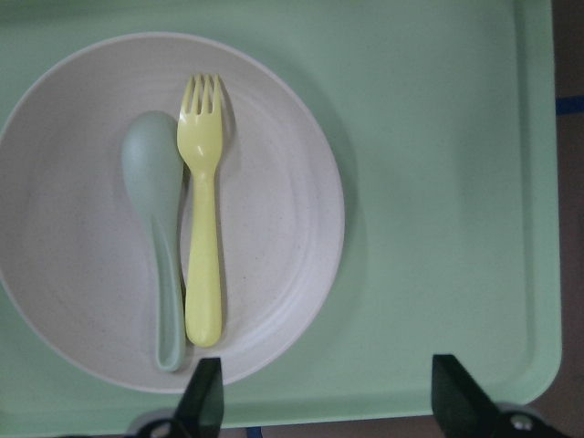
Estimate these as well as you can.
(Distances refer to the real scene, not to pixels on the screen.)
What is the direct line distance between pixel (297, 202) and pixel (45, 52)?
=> Approximately 172mm.
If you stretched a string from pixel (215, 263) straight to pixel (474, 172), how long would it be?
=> Approximately 162mm.
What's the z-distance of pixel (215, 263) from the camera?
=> Approximately 251mm.
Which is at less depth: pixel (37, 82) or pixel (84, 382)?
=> Pixel (37, 82).
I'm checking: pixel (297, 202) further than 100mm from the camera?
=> Yes.
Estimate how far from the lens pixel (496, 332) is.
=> Approximately 262mm.
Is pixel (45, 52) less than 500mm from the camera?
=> Yes.
